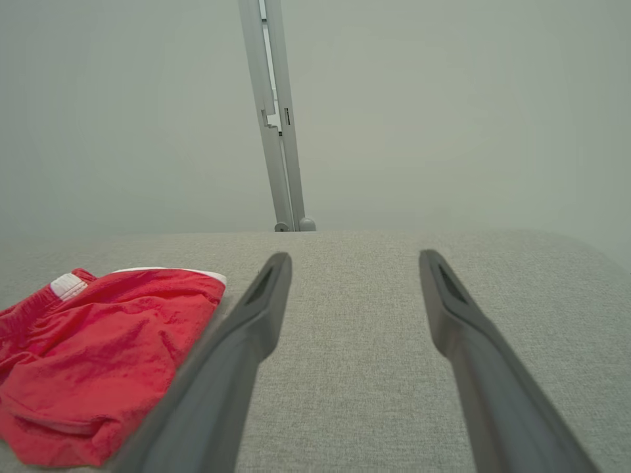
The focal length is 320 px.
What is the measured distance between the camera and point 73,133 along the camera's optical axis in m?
0.784

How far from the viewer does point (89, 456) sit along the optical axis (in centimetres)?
21.1

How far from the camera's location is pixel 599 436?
0.189 m

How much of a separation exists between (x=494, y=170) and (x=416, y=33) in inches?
12.98

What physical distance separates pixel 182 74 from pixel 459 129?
58.7 centimetres

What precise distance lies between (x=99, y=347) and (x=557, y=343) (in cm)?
36.2

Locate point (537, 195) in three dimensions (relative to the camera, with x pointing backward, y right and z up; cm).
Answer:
(-69.7, 50.7, 9.4)

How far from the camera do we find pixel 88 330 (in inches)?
10.36

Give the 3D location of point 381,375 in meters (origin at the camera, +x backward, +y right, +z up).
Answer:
(-0.247, 0.051, -0.108)

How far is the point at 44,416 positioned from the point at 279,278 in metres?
0.220

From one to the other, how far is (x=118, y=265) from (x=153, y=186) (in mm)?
440

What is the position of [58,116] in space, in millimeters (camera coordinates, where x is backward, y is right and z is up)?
(-768, -585, 274)

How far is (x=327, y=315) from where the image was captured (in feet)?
1.019

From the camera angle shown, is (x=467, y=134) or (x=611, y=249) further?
(x=611, y=249)

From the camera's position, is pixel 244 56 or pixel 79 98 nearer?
pixel 244 56

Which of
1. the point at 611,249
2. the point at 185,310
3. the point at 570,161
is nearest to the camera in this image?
the point at 185,310

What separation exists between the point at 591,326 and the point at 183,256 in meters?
0.461

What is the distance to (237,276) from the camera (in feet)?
1.255

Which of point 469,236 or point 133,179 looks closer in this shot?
point 469,236

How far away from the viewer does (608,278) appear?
33.6 cm

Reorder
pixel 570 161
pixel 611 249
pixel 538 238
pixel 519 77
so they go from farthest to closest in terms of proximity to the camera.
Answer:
pixel 611 249 → pixel 570 161 → pixel 519 77 → pixel 538 238

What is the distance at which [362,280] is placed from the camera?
355mm

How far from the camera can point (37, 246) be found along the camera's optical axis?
52.5cm
